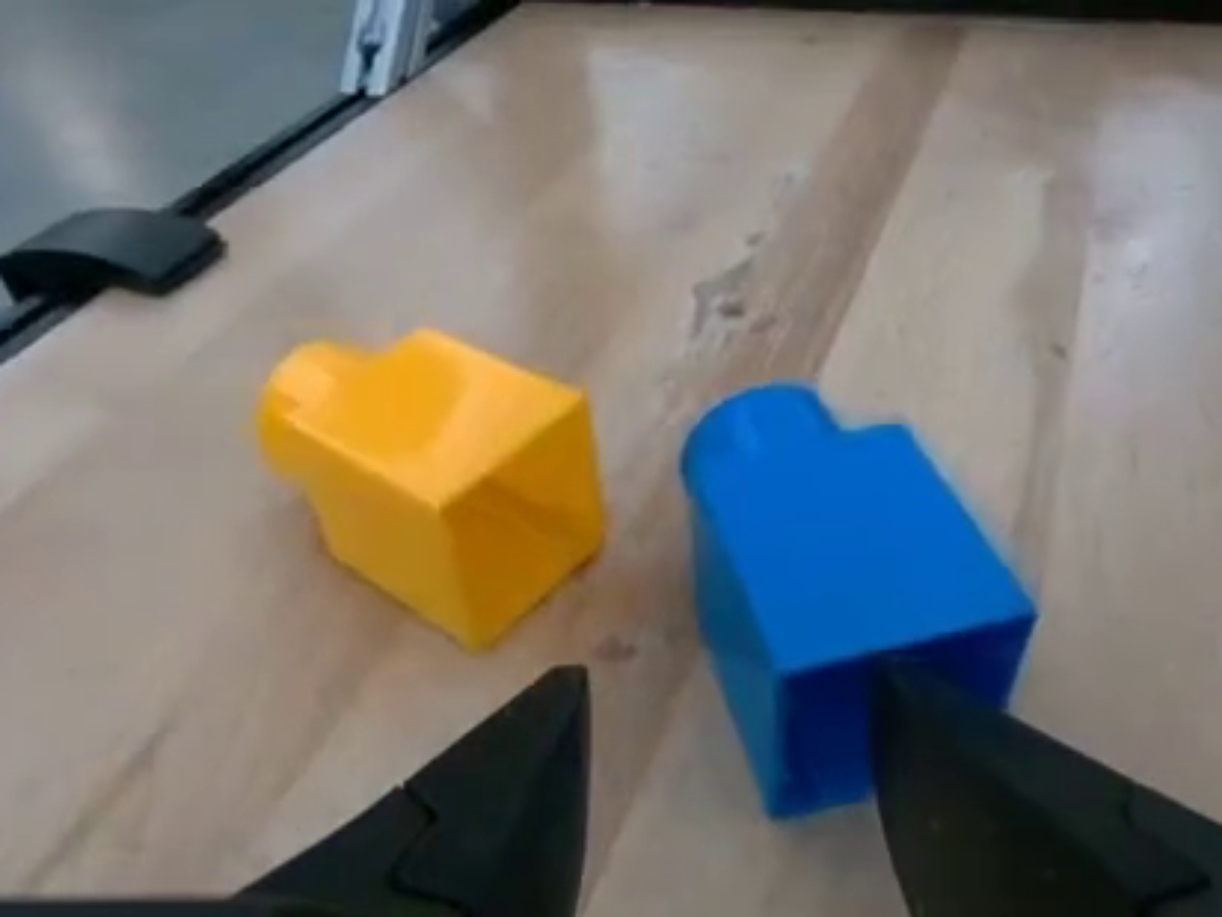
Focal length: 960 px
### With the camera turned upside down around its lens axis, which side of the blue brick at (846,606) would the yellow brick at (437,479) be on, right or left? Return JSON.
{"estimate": "right"}

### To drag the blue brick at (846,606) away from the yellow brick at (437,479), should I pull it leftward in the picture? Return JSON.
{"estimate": "no"}

